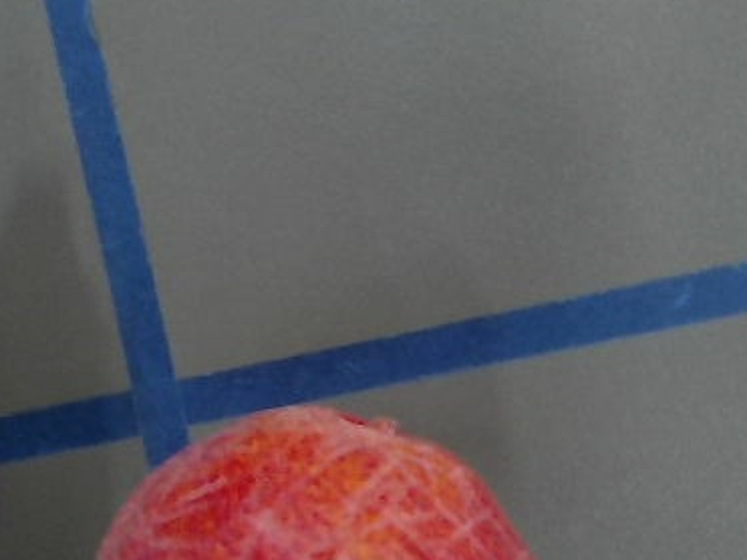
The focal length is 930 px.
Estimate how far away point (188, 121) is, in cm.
20.2
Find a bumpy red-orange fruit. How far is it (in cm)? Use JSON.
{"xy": [313, 532], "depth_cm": 13.4}
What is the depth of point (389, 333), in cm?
19.5
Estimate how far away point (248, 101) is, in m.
0.20
